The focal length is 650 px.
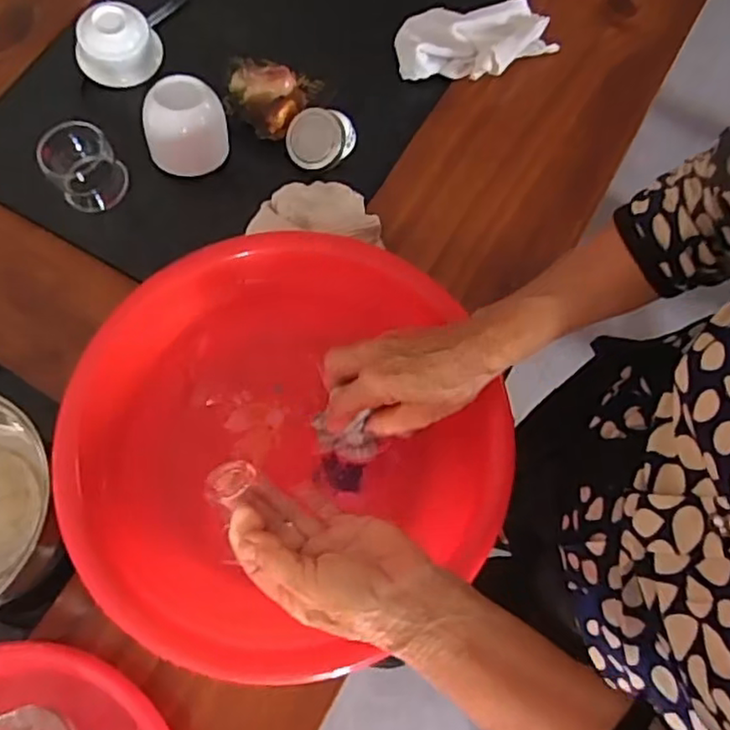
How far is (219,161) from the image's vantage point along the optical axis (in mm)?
623

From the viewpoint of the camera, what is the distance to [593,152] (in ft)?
2.03

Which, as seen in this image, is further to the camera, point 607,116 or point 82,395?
point 607,116

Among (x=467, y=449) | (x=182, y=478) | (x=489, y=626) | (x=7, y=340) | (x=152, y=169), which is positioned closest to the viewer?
(x=489, y=626)

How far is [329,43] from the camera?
0.74m

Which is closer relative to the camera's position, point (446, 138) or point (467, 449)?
point (467, 449)

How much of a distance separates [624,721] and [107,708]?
34.7 centimetres

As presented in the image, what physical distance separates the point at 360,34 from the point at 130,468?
552mm

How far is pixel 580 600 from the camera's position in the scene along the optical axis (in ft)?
1.41

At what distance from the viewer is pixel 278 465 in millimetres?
505

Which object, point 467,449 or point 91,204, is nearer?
point 467,449

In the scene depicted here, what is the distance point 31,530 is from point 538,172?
0.53 metres

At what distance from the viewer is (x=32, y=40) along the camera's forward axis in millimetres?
694

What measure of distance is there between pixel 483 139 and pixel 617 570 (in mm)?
412

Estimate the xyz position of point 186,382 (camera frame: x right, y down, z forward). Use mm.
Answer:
(-139, 14, 506)

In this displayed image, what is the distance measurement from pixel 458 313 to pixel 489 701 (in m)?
0.25

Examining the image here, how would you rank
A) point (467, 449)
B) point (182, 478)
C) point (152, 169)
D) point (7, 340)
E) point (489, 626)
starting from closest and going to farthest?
point (489, 626) < point (467, 449) < point (182, 478) < point (7, 340) < point (152, 169)

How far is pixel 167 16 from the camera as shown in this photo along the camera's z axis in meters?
0.69

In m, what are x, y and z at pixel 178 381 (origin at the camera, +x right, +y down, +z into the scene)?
(-0.145, 0.013, 0.503)

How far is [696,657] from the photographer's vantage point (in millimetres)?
299

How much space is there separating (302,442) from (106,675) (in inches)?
8.33

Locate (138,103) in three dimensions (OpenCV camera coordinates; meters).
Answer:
(-0.236, -0.273, 0.672)

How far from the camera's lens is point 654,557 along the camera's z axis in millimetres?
329
